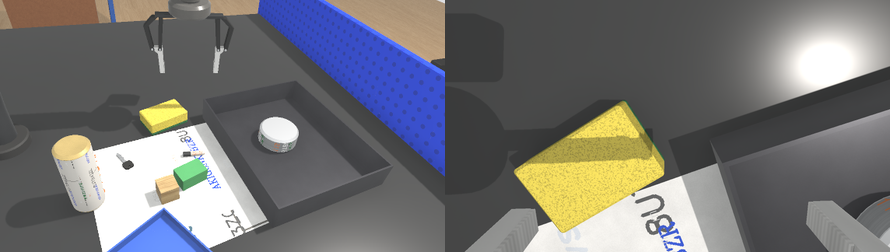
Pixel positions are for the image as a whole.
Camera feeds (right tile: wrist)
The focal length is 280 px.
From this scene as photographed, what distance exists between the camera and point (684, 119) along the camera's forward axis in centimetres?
22.4

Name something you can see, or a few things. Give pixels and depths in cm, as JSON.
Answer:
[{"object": "sponge", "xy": [592, 167], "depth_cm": 19.9}]

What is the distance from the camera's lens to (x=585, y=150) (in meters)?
0.196

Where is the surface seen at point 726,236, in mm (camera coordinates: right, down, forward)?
(52, 97, 247)

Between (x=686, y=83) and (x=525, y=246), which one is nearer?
(x=525, y=246)

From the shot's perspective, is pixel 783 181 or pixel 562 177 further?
pixel 783 181

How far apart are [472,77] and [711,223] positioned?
22.5cm

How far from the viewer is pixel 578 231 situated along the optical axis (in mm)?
246

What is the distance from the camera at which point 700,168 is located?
0.233 m

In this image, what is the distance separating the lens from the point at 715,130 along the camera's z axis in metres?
0.226

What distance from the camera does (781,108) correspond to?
0.729 feet

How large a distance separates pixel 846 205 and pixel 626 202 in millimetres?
186

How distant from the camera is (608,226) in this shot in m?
0.245

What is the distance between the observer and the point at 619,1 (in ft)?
0.671

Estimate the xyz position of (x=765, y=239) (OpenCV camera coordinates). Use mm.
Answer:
(85, 99, 245)

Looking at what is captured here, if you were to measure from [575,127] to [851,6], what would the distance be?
225mm

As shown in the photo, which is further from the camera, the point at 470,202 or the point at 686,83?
the point at 470,202

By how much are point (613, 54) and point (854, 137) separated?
0.655 ft
